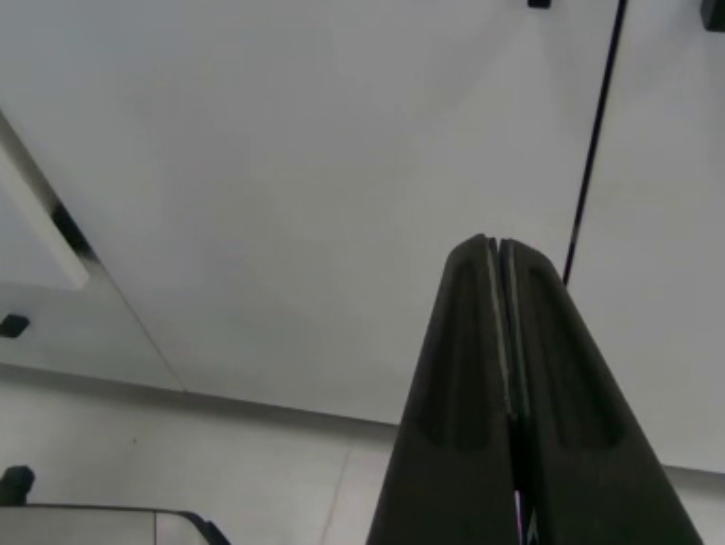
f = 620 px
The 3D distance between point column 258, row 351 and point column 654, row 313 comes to 35.9 cm.
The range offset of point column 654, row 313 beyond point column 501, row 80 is 10.9 cm.
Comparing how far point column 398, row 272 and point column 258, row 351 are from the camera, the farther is point column 258, row 351.
